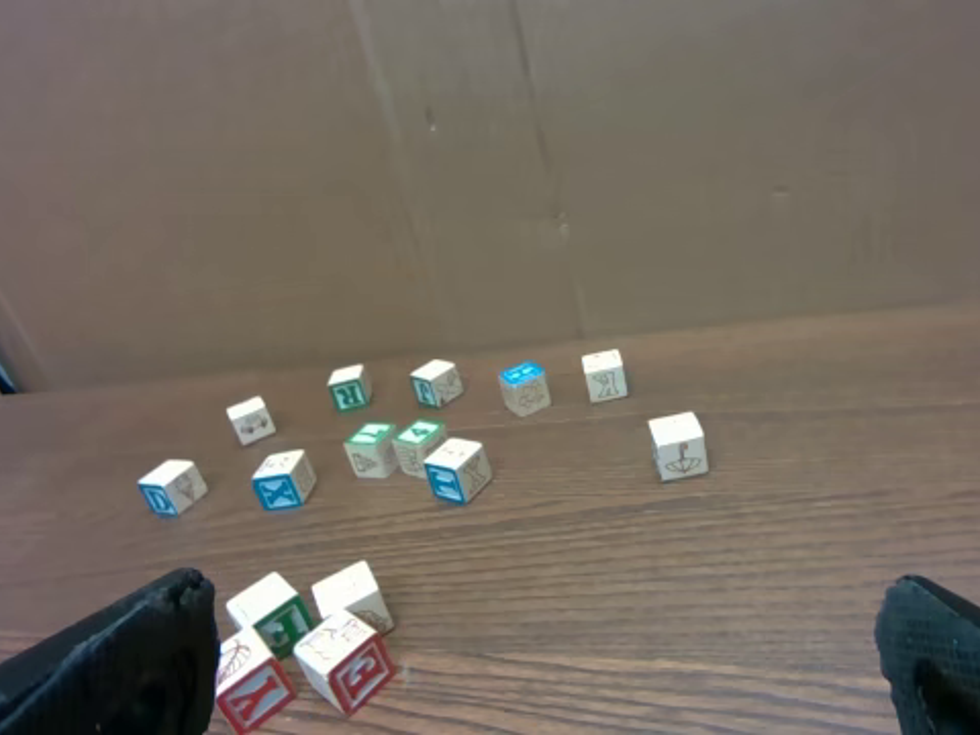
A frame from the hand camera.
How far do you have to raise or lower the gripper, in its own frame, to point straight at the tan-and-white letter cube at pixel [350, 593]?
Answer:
18.0 centimetres down
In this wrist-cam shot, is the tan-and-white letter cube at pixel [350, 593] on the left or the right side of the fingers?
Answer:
left
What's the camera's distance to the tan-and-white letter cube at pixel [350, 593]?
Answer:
approx. 34.4 centimetres
